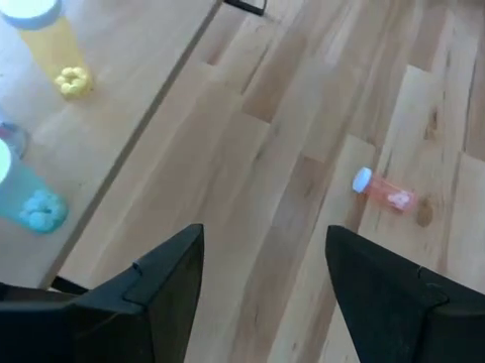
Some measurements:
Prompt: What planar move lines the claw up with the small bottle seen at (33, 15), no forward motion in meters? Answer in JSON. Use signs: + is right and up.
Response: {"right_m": -0.102, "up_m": 0.077}

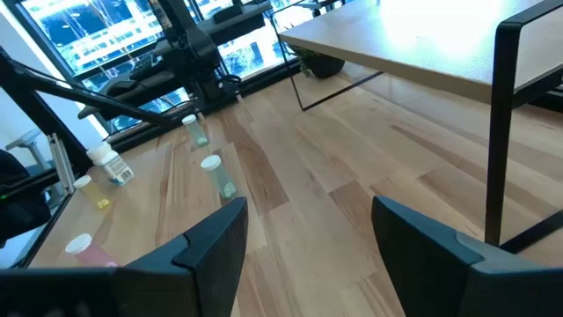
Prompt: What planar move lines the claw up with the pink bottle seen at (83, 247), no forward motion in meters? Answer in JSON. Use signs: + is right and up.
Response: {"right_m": -0.244, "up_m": -0.151}

